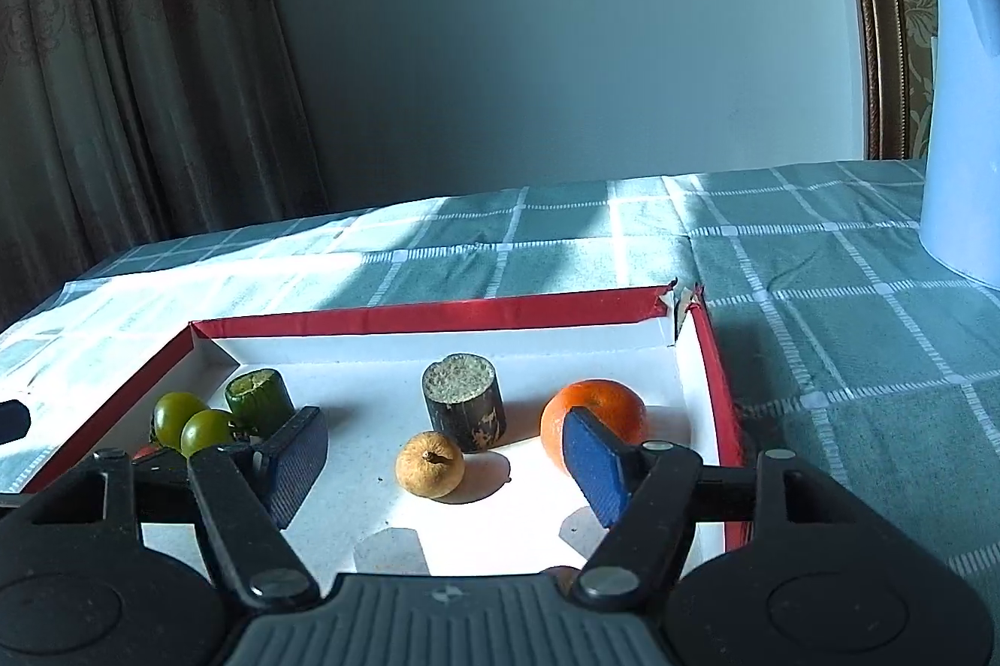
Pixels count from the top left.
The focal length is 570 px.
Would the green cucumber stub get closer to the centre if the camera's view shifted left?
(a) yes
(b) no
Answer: (a)
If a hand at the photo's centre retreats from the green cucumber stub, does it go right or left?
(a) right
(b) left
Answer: (a)
